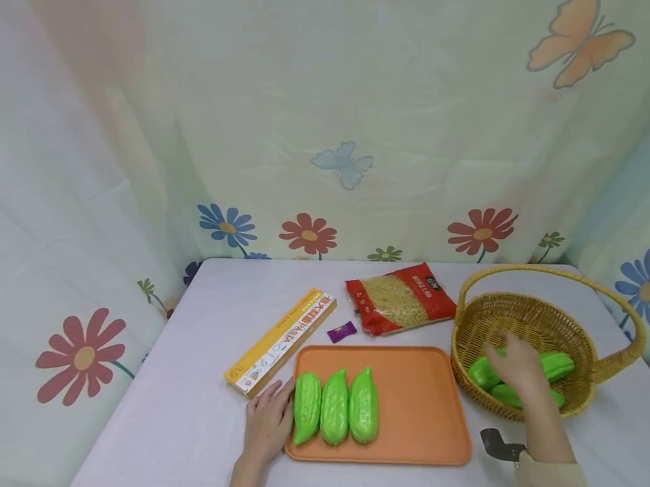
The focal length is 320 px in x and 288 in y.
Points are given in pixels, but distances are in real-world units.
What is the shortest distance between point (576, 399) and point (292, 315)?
21.13 inches

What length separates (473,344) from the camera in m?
0.65

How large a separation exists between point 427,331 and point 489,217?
1.046 feet

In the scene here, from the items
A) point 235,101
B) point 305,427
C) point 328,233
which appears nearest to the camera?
point 305,427

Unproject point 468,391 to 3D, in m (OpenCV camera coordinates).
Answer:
(0.254, 0.292, 0.560)

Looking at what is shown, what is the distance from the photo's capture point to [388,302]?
71.7 centimetres

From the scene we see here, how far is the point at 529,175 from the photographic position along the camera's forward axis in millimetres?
642

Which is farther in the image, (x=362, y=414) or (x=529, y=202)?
(x=529, y=202)

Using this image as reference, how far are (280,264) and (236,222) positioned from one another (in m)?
0.19

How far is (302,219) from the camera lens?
79.5 cm

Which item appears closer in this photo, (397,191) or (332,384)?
(332,384)

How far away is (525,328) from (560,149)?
1.339 feet

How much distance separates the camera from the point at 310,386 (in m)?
0.57

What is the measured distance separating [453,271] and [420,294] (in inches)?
8.22

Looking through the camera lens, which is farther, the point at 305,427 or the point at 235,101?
the point at 235,101

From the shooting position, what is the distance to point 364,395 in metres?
0.55

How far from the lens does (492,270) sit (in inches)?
19.80

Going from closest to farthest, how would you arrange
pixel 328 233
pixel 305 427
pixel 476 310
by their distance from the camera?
pixel 305 427
pixel 476 310
pixel 328 233

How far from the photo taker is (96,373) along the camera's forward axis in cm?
60.6

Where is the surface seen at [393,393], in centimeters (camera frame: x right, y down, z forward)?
(12.6, 30.6, 58.2)

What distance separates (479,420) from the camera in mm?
531

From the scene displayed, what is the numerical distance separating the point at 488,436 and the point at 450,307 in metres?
0.29

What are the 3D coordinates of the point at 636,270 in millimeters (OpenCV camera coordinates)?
(634, 61, 627)
